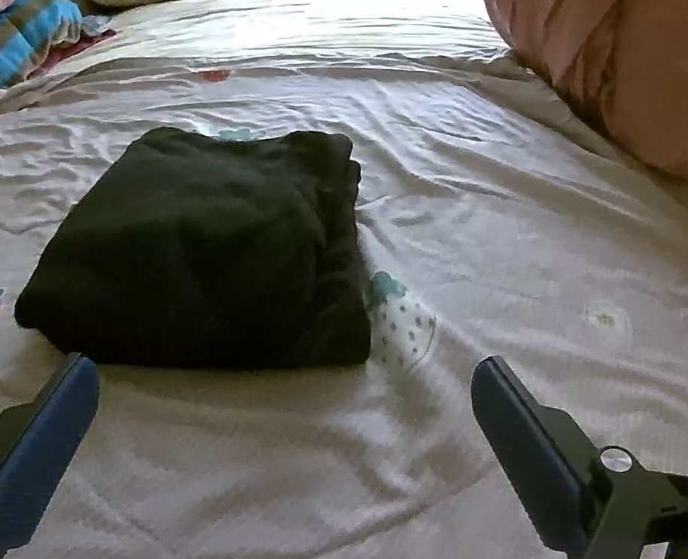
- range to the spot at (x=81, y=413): 10 cm.
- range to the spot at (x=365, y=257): 31 cm.
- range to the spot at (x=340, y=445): 21 cm.
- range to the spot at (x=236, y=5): 126 cm.
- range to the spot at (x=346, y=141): 36 cm.
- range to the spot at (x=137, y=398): 22 cm.
